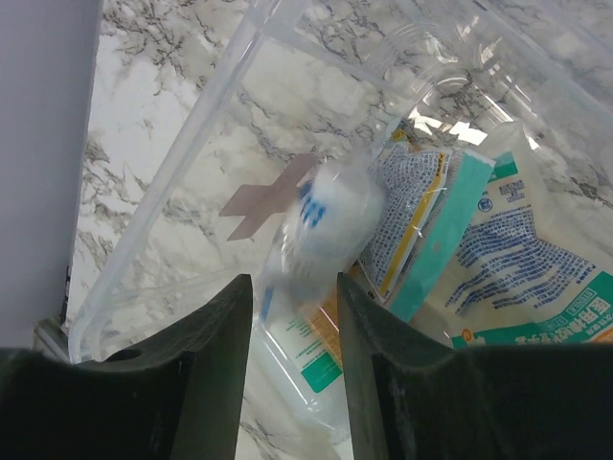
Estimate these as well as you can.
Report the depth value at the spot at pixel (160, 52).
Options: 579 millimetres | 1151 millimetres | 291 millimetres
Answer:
291 millimetres
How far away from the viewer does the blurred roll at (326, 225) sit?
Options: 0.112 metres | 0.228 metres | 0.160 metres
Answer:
0.160 metres
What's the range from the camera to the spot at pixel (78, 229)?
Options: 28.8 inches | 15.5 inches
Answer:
15.5 inches
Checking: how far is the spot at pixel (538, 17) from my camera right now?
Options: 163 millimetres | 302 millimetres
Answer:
163 millimetres
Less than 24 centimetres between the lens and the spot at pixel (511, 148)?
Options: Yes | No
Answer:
Yes
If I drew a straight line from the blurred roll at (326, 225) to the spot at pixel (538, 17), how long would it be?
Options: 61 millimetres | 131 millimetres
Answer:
131 millimetres
